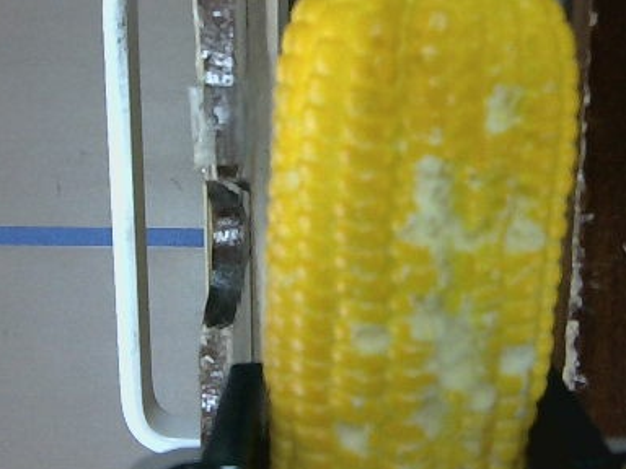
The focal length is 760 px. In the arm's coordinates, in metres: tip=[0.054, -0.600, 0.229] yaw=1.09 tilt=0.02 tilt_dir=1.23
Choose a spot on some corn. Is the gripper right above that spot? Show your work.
Corn: pixel (427, 92)
Going straight down, the gripper lands at: (387, 402)
Gap right in the picture ≈ 0.004 m
Gap up in the picture ≈ 0.068 m
Picture right, in the arm's axes = (cos(yaw), sin(yaw)) = (cos(1.09), sin(1.09)) = (0.462, 0.887)
Picture up, in the arm's axes = (-sin(yaw), cos(yaw)) = (-0.887, 0.462)
Move = gap right × picture right + gap up × picture up = 0.004 × (0.462, 0.887) + 0.068 × (-0.887, 0.462) = (-0.058, 0.035) m
New position = tip + move = (0.054, -0.600) + (-0.058, 0.035) = (-0.004, -0.565) m
Length of the move = √((-0.058)² + 0.035²) = 0.068 m
Lined up (within 0.02 m)? 0.068 ≥ 0.02, so no
